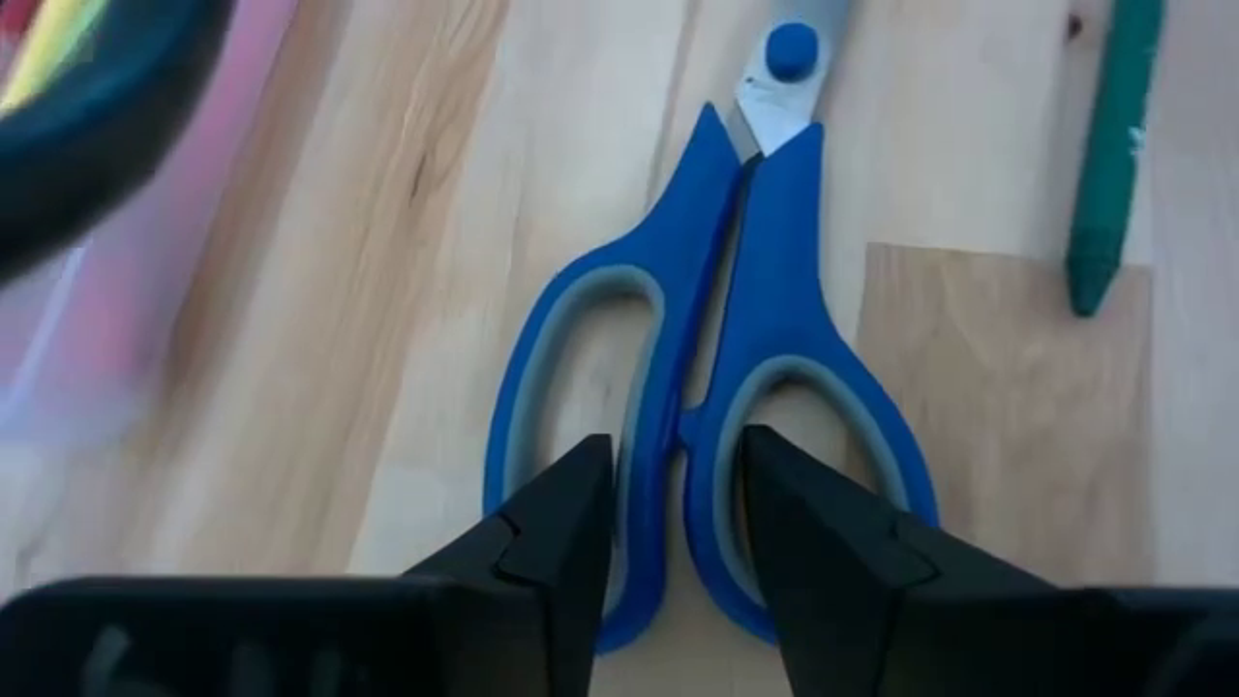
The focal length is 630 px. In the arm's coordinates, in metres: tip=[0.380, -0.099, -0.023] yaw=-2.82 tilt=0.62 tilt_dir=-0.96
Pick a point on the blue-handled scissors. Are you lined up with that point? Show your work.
Blue-handled scissors: pixel (781, 341)
Going straight down, the gripper lands at: (681, 465)
Gap right in the picture ≈ 0.017 m
Gap up in the picture ≈ 0.017 m
Picture right, in the arm's axes = (cos(yaw), sin(yaw)) = (cos(-2.82), sin(-2.82)) = (-0.949, -0.316)
Picture up, in the arm's axes = (-sin(yaw), cos(yaw)) = (0.316, -0.949)
Move = gap right × picture right + gap up × picture up = 0.017 × (-0.949, -0.316) + 0.017 × (0.316, -0.949) = (-0.011, -0.022) m
New position = tip + move = (0.380, -0.099) + (-0.011, -0.022) = (0.369, -0.121) m
Distance to move = √((-0.011)² + (-0.022)²) = 0.025 m
Lined up (within 0.02 m)? 0.025 ≥ 0.02, so no
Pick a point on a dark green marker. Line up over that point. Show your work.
Dark green marker: pixel (1116, 132)
Going straight down, the gripper lands at: (681, 465)
Gap right in the picture ≈ 0.065 m
Gap up in the picture ≈ 0.044 m
Picture right, in the arm's axes = (cos(yaw), sin(yaw)) = (cos(-2.82), sin(-2.82)) = (-0.949, -0.316)
Picture up, in the arm's axes = (-sin(yaw), cos(yaw)) = (0.316, -0.949)
Move = gap right × picture right + gap up × picture up = 0.065 × (-0.949, -0.316) + 0.044 × (0.316, -0.949) = (-0.048, -0.062) m
New position = tip + move = (0.380, -0.099) + (-0.048, -0.062) = (0.332, -0.161) m
Distance to move = √((-0.048)² + (-0.062)²) = 0.078 m
Lined up before the move (within 0.02 m)? 0.078 ≥ 0.02, so no
